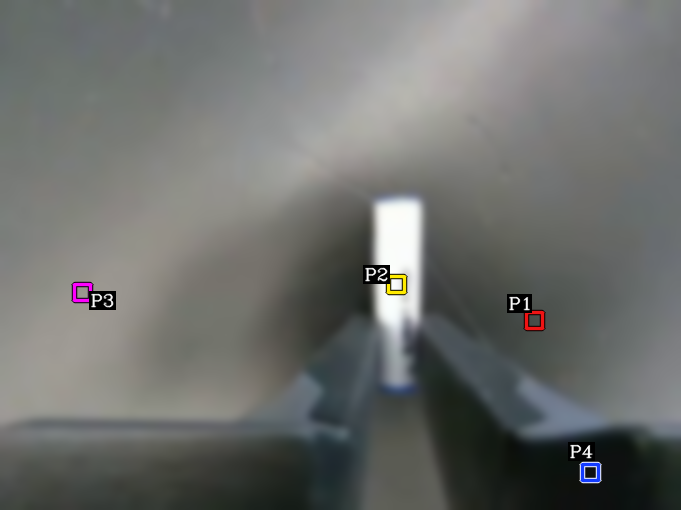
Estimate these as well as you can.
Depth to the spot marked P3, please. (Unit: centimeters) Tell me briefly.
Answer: 10.4 cm.
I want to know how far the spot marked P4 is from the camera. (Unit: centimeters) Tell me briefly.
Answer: About 4.0 cm.
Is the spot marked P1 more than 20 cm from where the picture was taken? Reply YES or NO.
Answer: NO
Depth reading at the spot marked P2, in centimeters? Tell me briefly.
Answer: The spot marked P2 sits about 9.9 cm away.
